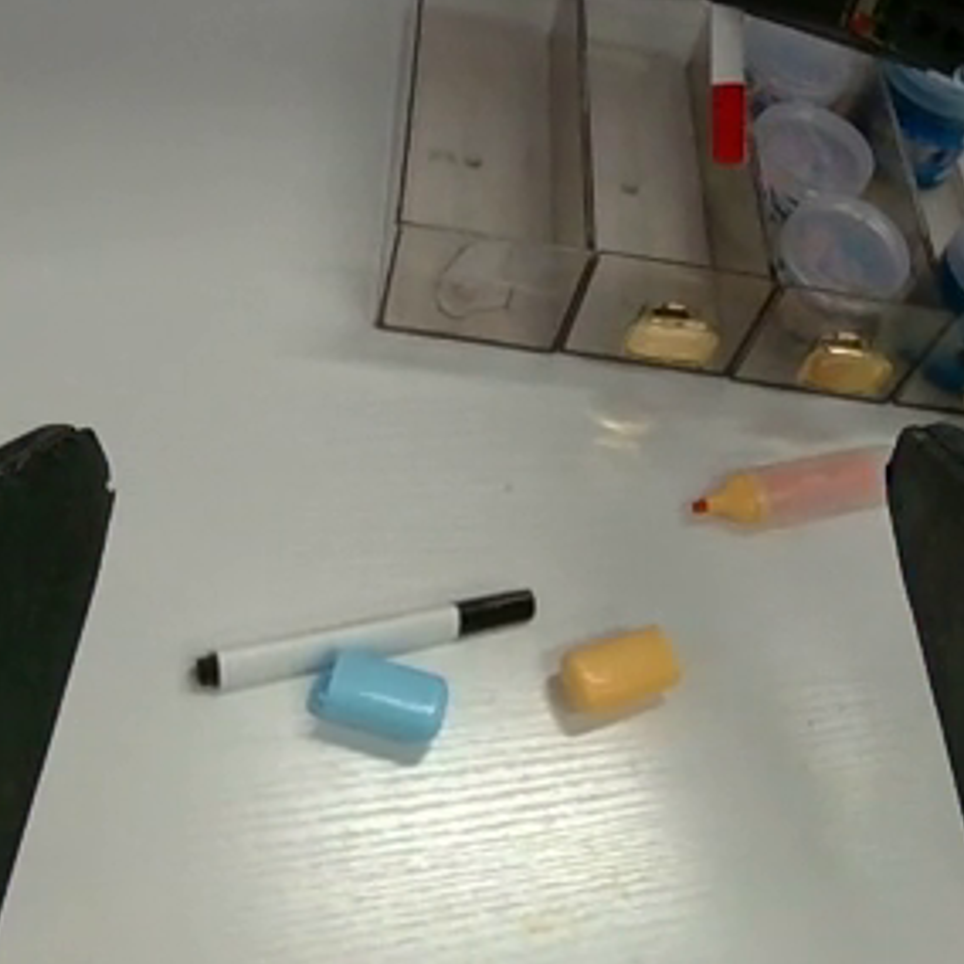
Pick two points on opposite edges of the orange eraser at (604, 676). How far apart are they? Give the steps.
Actual span: about 4.3 cm
Endpoints: (560, 690), (674, 656)
Span in pixels = sqrt((674 - 560)^2 + (690 - 656)^2) = 119 px
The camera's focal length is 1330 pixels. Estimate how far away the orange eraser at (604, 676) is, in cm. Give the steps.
Distance = focal length * actual span / span in pixels = 1330 * 4.3 / 119 = 48.1 cm
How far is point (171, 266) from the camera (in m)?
0.553
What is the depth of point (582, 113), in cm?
59.7
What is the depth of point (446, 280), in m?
0.536
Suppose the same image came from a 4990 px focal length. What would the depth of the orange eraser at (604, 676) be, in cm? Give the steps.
Distance = focal length * actual span / span in pixels = 4990 * 4.3 / 119 = 180.3 cm
